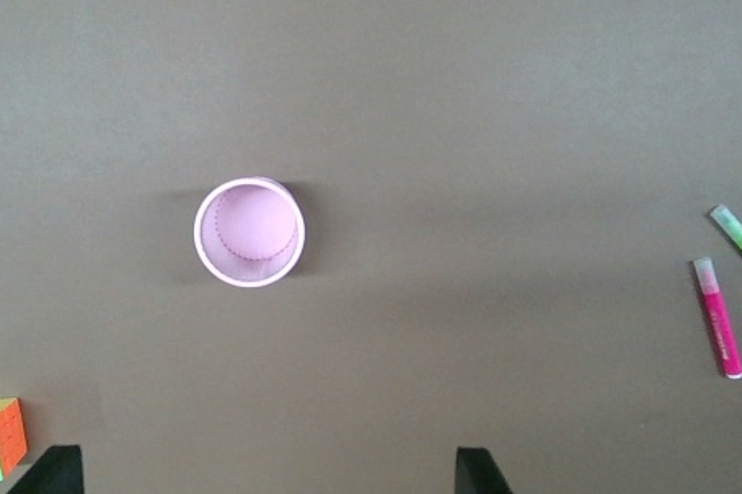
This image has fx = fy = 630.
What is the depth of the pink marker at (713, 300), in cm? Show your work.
Physical size ≈ 13.0 cm
Endpoints: (701, 258), (735, 377)
Size in pixels = √((735 - 701)² + (377 - 258)²) = 124 px
Depth = focal length × physical size / size in pixels = 630 × 13.0 / 124 = 66.0 cm
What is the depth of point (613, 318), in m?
0.636
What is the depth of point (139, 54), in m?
0.586
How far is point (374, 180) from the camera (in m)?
0.609
